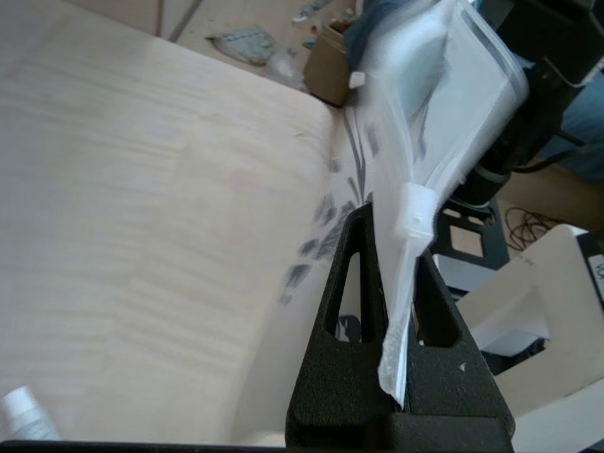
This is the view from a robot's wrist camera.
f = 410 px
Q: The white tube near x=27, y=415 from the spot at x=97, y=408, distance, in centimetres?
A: 2.8 cm
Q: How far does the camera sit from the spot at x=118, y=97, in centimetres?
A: 34.8 cm
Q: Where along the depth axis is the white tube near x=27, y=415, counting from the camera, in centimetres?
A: 19.8 cm
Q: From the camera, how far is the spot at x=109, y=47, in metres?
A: 0.381 m
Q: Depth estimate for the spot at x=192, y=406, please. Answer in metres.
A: 0.224 m
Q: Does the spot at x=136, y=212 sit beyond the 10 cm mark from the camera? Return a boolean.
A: true
